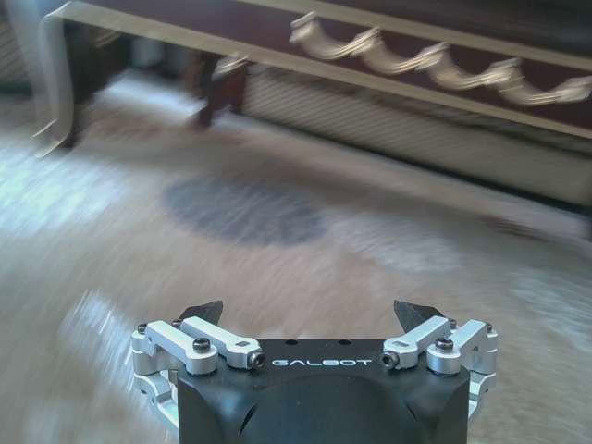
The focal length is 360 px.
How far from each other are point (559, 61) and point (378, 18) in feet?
0.97

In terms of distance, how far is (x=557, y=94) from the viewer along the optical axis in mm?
596

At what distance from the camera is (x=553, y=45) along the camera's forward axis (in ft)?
1.85

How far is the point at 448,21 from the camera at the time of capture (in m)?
0.58

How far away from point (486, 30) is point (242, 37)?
0.42 metres

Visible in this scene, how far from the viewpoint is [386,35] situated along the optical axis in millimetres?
612

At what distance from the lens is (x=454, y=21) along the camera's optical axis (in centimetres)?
57.9

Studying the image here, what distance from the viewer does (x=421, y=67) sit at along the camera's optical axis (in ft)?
2.04

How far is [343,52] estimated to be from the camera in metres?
0.64

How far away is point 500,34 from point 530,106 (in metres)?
0.13

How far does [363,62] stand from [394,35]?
0.209 ft

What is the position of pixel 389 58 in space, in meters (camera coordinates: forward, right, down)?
(0.629, 0.171, -0.289)

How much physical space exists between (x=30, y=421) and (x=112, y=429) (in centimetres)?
7.5

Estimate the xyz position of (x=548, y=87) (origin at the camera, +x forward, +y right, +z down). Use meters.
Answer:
(0.595, 0.425, -0.227)

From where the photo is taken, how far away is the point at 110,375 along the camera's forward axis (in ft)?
1.39

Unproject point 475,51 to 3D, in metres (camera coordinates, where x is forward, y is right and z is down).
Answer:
(0.591, 0.303, -0.285)

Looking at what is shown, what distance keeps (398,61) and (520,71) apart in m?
0.20

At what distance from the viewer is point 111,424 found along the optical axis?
14.34 inches
